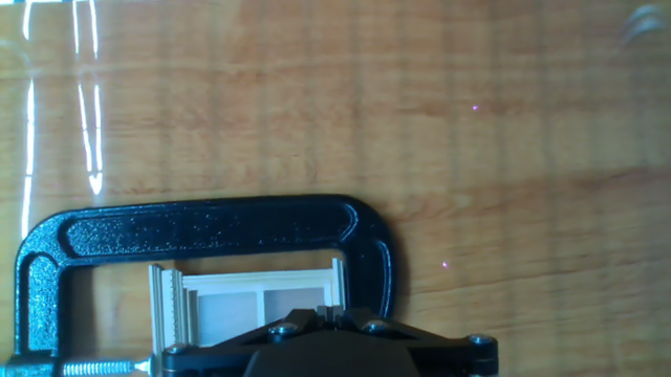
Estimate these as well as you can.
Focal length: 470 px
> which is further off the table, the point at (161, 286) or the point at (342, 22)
The point at (161, 286) is higher.
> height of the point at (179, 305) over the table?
Its height is 1.7 centimeters.
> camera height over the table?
The camera is at 39.4 centimeters.
